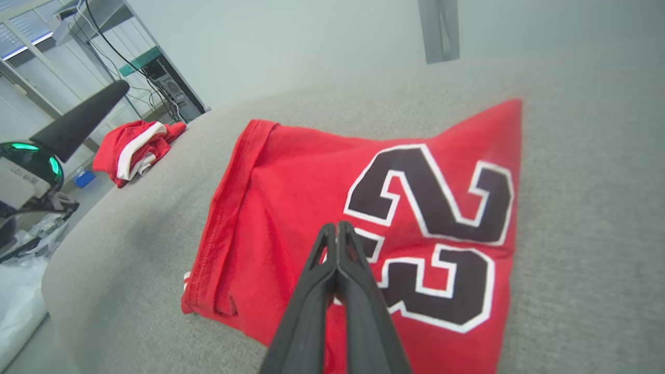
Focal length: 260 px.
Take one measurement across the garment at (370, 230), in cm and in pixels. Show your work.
Physical size ≈ 18.5 cm
Edge pixels: (207, 220), (515, 239)
Size in pixels = √((515 - 207)² + (239 - 220)²) = 309 px
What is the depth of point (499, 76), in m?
0.243
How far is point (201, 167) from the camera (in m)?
0.347
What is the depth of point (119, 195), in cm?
42.3
